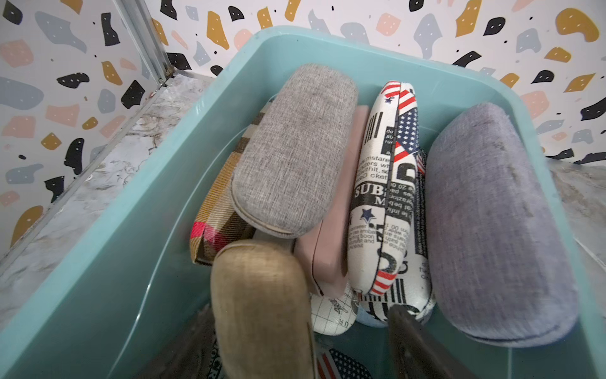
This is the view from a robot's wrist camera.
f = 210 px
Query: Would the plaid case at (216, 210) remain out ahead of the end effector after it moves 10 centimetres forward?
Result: No
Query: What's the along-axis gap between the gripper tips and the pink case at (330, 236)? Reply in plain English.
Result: About 4.9 centimetres along the axis.
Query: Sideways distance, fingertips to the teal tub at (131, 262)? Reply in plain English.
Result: That's 8.6 centimetres to the left.
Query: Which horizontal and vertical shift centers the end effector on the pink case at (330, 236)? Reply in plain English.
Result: Needs 2.0 centimetres to the right and 0.5 centimetres up to point at the pink case at (330, 236).
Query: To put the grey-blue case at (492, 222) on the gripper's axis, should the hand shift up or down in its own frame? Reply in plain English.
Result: In the end effector's frame, the vertical direction toward the grey-blue case at (492, 222) is up.
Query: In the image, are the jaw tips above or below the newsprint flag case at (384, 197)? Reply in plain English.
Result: The jaw tips appear below the newsprint flag case at (384, 197) in the image.
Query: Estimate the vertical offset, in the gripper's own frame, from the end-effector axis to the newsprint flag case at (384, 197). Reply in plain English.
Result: For the arm to point straight at the newsprint flag case at (384, 197), its up/down shift in the tool frame is 3.0 centimetres up.
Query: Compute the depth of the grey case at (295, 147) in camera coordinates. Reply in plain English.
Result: 12.8 centimetres.
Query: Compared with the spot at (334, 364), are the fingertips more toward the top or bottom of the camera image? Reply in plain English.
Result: The fingertips are nearer the top of the camera image than the spot at (334, 364).
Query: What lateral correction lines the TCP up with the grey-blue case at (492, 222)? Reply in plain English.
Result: Roughly 10.1 centimetres to the right.
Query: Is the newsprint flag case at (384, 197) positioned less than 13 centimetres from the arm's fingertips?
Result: Yes
